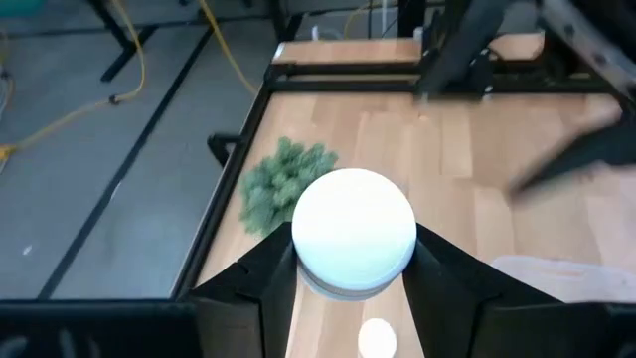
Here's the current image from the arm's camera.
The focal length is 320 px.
Operator: Estimate how far from the lens the surface at <331, 101> is.
A. 2.1 ft B. 1.0 ft
Robot: A
Operator: How far does the white pill bottle at <355, 231> lie from the point of view of this shot?
A. 0.2 ft B. 0.6 ft C. 1.2 ft D. 0.3 ft
Robot: D
Operator: Give me the depth of the surface at <435, 227>.
A. 0.8 ft B. 1.5 ft C. 0.4 ft D. 0.2 ft
Robot: B
Operator: is the surface at <193, 162> closer than 10 ft to the camera
A. No B. Yes
Robot: B
